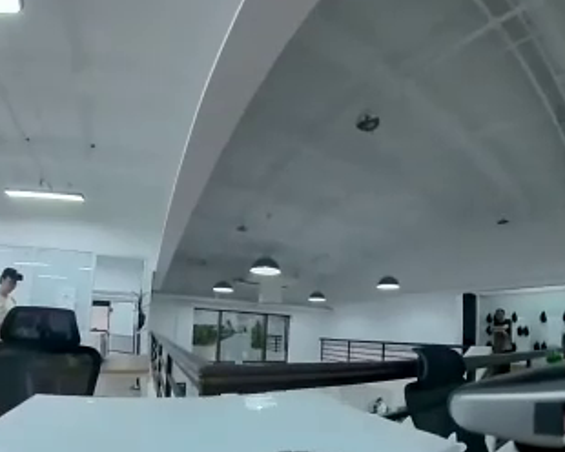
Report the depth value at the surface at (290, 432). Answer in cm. The depth is 22.0cm.
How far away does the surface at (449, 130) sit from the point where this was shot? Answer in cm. I'd estimate 309.0cm.
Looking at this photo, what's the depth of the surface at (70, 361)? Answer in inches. 35.5in or so.
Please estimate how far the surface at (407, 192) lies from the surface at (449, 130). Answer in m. Somewhere around 1.398m.
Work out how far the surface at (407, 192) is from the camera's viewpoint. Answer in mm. Somewhere near 4340mm.
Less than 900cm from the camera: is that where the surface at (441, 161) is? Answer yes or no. yes
